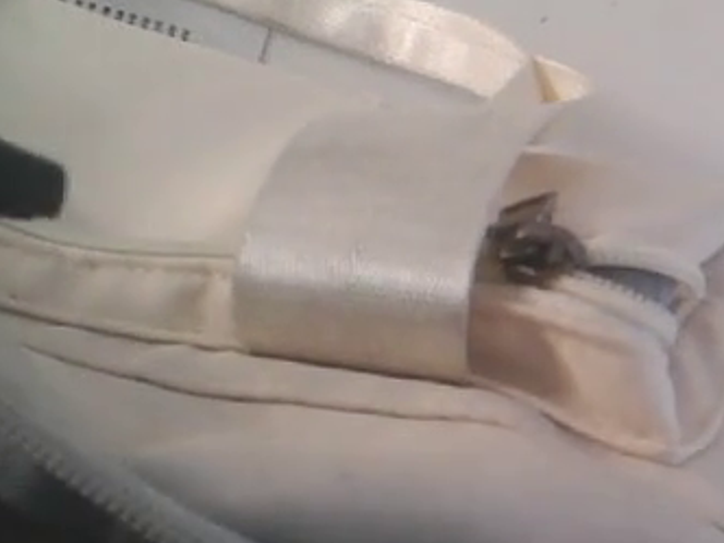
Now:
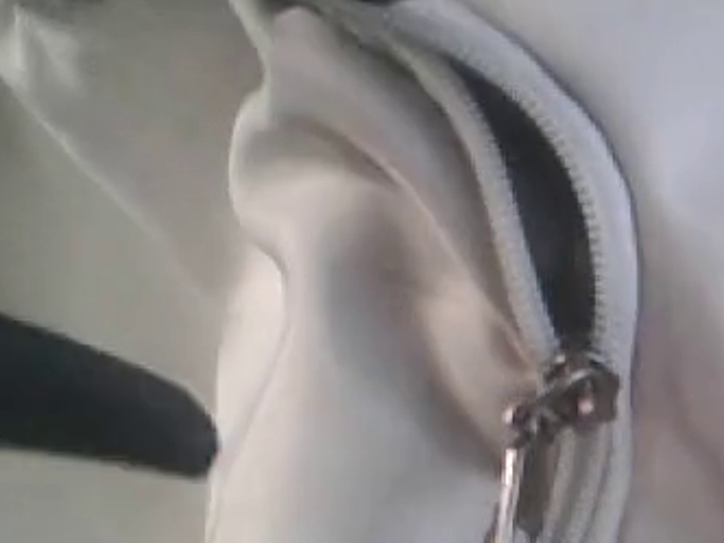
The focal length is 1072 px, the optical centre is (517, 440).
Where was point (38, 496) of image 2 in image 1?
out of view
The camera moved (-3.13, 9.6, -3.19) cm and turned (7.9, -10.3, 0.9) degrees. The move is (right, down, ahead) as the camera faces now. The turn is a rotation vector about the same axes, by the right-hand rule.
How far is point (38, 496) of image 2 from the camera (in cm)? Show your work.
In image 1: out of view, so can't triangulate
Depth by eye ≈ 29.9 cm
